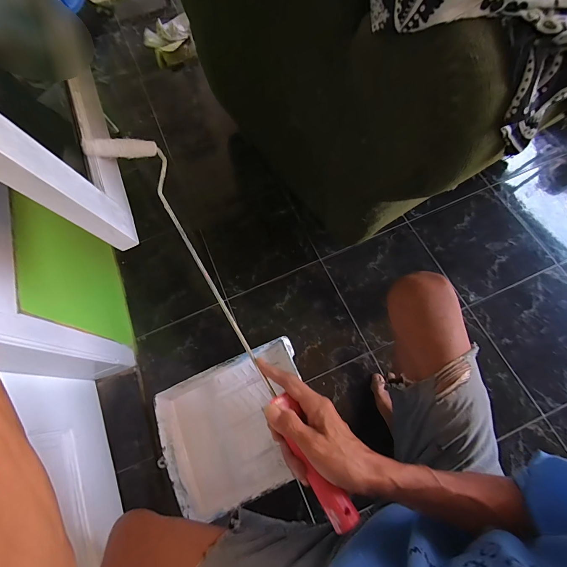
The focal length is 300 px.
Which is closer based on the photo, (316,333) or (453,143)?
(453,143)

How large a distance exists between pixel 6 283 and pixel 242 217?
667 mm

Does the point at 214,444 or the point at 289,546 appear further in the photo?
the point at 214,444

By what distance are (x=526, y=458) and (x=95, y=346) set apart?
0.998 metres

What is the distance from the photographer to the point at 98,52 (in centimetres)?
150.0

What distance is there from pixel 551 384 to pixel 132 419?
41.29 inches

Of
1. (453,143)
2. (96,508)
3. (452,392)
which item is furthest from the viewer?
(96,508)

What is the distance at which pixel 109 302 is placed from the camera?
31.79 inches

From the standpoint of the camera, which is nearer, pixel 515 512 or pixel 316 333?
pixel 515 512

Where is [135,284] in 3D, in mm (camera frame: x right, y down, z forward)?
(-451, 2, 923)

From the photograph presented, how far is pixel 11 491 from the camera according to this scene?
0.680 feet

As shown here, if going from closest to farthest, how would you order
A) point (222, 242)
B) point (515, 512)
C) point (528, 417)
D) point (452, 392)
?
1. point (515, 512)
2. point (452, 392)
3. point (528, 417)
4. point (222, 242)

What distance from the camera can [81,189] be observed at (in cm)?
38.0

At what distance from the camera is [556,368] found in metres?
0.752

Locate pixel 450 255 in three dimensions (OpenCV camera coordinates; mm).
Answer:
(493, -83, 897)

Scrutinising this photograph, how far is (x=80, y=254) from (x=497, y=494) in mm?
865

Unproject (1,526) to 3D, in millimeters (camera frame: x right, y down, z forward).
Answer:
(-183, 158, 197)

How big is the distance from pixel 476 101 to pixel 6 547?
56.9 centimetres

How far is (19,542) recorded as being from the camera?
20.1 cm

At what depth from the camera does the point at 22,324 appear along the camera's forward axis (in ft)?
1.637

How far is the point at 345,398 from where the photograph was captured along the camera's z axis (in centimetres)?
77.0

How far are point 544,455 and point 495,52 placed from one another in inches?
17.08

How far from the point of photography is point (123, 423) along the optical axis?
77.2cm
